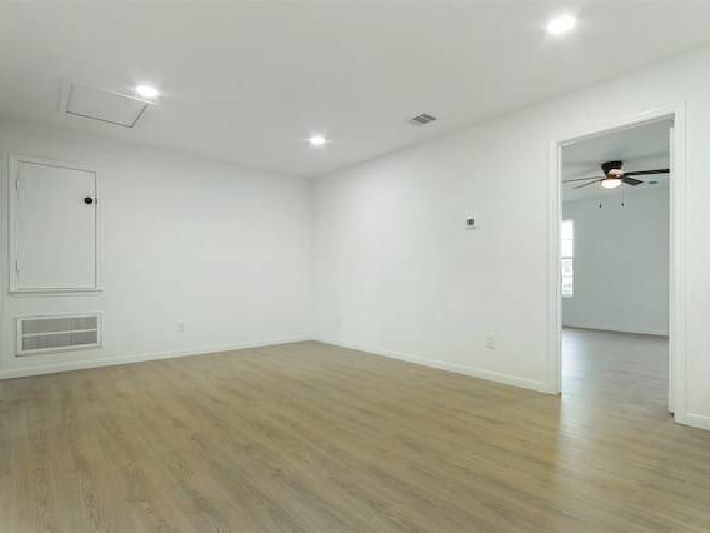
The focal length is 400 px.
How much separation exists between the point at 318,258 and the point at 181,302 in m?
2.15

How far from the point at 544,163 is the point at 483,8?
168 centimetres

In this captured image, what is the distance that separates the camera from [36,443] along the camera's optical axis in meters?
2.58

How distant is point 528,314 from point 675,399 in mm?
1221

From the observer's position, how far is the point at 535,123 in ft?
12.0

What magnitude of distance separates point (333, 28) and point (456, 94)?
138cm

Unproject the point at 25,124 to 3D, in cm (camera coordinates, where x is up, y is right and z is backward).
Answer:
(151, -350, -435)

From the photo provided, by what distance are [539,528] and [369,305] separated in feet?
13.1

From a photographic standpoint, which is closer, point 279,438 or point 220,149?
point 279,438

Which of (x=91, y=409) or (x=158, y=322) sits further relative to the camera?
(x=158, y=322)

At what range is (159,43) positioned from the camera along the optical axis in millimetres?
2780

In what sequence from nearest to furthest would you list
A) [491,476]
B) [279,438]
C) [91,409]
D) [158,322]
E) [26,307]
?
[491,476]
[279,438]
[91,409]
[26,307]
[158,322]

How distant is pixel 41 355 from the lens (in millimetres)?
4402

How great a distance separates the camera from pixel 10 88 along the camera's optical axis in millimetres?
3508

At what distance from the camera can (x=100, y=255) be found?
475 cm

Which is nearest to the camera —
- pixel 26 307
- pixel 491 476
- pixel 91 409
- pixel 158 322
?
pixel 491 476

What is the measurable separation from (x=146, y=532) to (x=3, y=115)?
452cm

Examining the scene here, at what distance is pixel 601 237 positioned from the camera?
8.17 m

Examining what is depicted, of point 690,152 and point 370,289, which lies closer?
point 690,152

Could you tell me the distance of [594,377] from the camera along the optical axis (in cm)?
414

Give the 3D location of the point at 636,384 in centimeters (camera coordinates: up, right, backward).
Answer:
(-115, 275, -382)

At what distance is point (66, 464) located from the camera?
7.49ft

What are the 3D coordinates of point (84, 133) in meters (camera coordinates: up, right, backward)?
(1.52, -3.08, -4.64)
